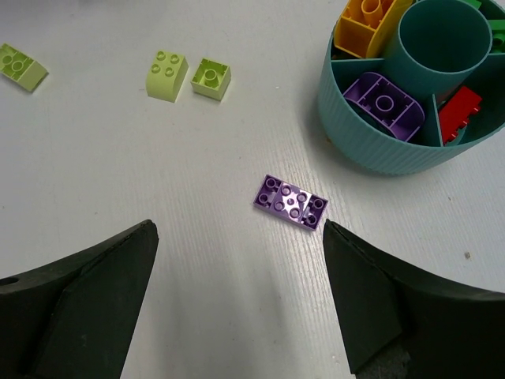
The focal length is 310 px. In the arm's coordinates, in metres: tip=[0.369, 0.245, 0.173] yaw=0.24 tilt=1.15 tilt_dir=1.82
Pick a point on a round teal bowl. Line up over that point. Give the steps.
Round teal bowl: at (398, 155)
Going straight down, the gripper lands at: (250, 252)
Error right in the picture ≈ 0.117 m
Error up in the picture ≈ 0.068 m
Picture right, in the arm's axes = (cos(yaw), sin(yaw)) = (cos(0.24), sin(0.24)) = (0.971, 0.238)
Picture up, in the arm's axes = (-sin(yaw), cos(yaw)) = (-0.238, 0.971)
Move = error right × picture right + error up × picture up = 0.117 × (0.971, 0.238) + 0.068 × (-0.238, 0.971) = (0.097, 0.094) m
New position = tip + move = (0.369, 0.245) + (0.097, 0.094) = (0.466, 0.339) m
Length of the move = √(0.097² + 0.094²) = 0.135 m
Lined up already (within 0.02 m)? 0.135 ≥ 0.02, so no
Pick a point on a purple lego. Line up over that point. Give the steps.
Purple lego: at (279, 197)
Going straight down, the gripper lands at: (250, 252)
Error right in the picture ≈ 0.029 m
Error up in the picture ≈ 0.050 m
Picture right, in the arm's axes = (cos(yaw), sin(yaw)) = (cos(0.24), sin(0.24)) = (0.971, 0.238)
Picture up, in the arm's axes = (-sin(yaw), cos(yaw)) = (-0.238, 0.971)
Move = error right × picture right + error up × picture up = 0.029 × (0.971, 0.238) + 0.050 × (-0.238, 0.971) = (0.016, 0.055) m
New position = tip + move = (0.369, 0.245) + (0.016, 0.055) = (0.385, 0.300) m
Length of the move = √(0.016² + 0.055²) = 0.057 m
Lined up already (within 0.02 m)? 0.057 ≥ 0.02, so no
